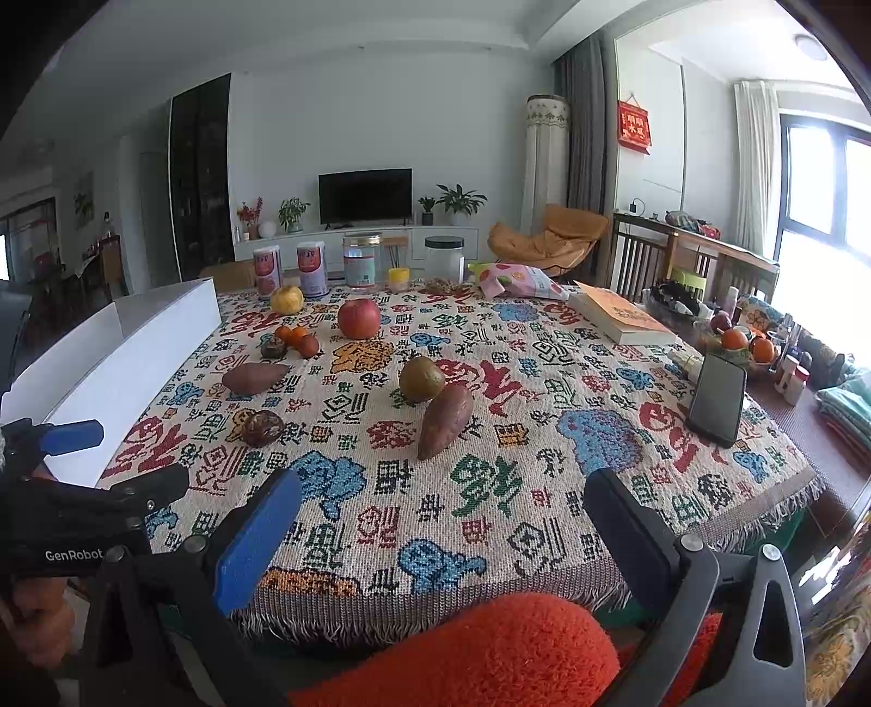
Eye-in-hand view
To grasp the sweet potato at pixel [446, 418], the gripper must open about 3.8 centimetres.
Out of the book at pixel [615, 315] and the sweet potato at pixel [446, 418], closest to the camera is the sweet potato.
